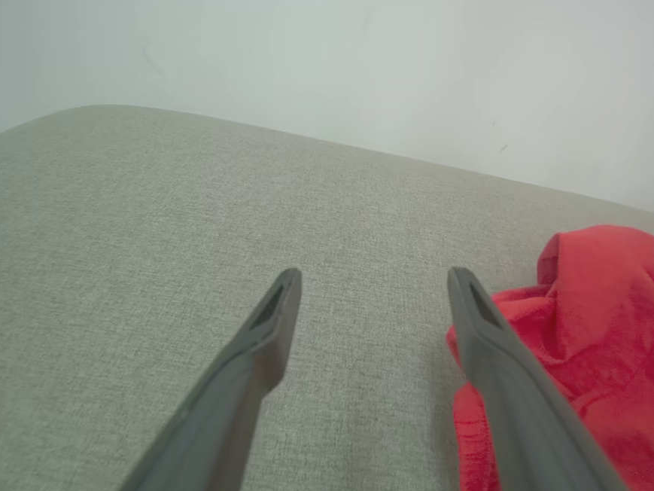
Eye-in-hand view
Operator: Which one is farther, camera-wise: pixel 303,373 or pixel 359,79?
Robot: pixel 359,79
Operator: At what distance from the camera does pixel 227,330 appear in inches? Roughly is fine. Just the number.
Robot: 8
Operator: which one closer to camera, pixel 360,257 or pixel 194,19?
Robot: pixel 360,257
Operator: How far does the camera sit from pixel 436,207 in inches? Roughly is fine. Just the number.
Robot: 13
Operator: Report the depth value at pixel 95,258. Report lengths in inches. Roughly is fine. Just the number.
Robot: 9
Operator: Between pixel 436,207 and pixel 360,257, how far is it in inches? Roughly is fine. Just the number.
Robot: 5
